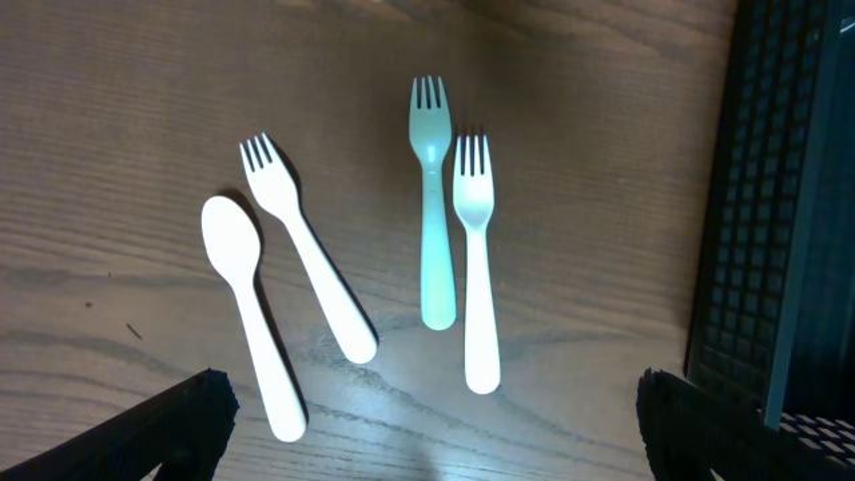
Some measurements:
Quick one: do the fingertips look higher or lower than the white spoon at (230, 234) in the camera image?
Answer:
lower
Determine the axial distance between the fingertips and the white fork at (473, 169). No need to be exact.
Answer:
0.20 metres
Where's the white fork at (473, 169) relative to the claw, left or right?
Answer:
right
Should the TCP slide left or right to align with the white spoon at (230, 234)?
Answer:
left
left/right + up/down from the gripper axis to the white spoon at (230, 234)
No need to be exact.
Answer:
left: 0.13 metres, then down: 0.04 metres
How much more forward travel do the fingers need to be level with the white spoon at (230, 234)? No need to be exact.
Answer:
0.17 metres
